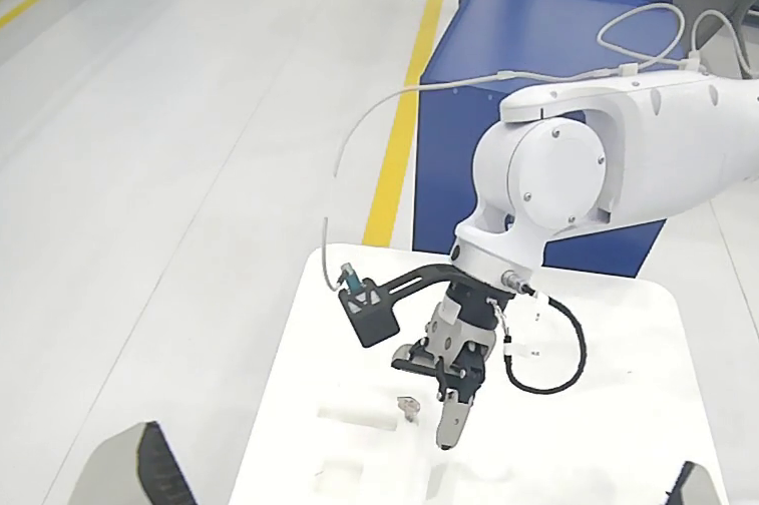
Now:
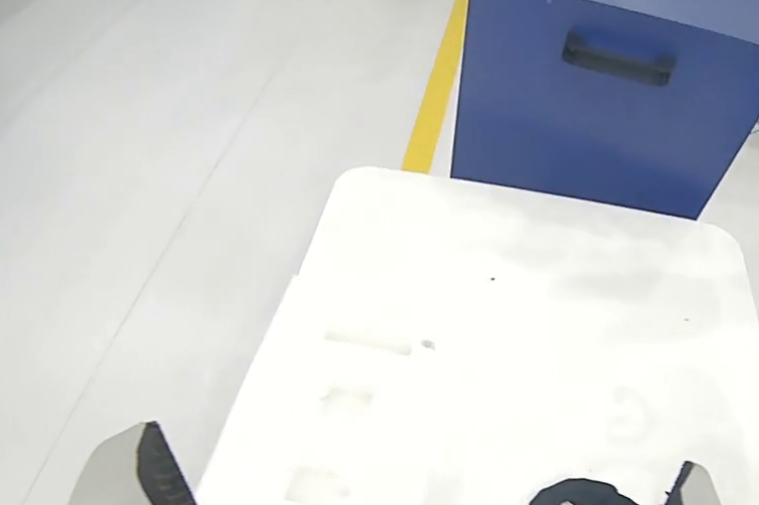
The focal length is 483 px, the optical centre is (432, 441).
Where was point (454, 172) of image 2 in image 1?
[416, 236]
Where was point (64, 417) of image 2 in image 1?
[50, 479]
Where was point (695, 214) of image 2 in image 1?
[634, 272]
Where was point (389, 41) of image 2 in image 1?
[351, 99]
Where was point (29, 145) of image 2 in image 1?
[4, 211]
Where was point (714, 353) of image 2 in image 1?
[655, 401]
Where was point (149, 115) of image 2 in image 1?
[122, 178]
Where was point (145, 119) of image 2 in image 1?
[119, 182]
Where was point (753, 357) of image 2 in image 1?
[690, 402]
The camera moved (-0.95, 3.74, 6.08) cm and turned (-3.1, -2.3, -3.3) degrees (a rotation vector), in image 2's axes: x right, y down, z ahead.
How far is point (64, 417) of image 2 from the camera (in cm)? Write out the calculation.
Match in image 1: (50, 479)
Lens distortion: too large to triangulate
Depth ≈ 116.2 cm
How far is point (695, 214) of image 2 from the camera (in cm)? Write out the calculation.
Match in image 1: (634, 272)
Lens distortion: too large to triangulate
Depth ≈ 73.1 cm
